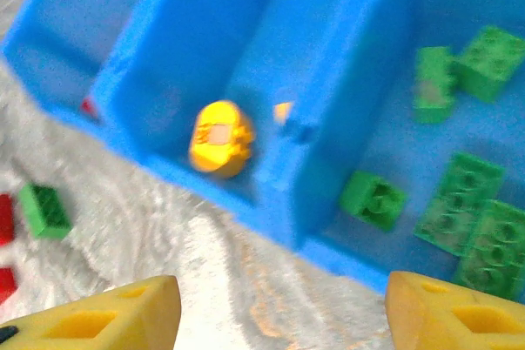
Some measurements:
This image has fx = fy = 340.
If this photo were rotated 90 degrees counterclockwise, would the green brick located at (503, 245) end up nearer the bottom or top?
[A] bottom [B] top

B

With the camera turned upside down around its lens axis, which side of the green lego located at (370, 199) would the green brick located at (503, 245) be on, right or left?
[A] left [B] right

A

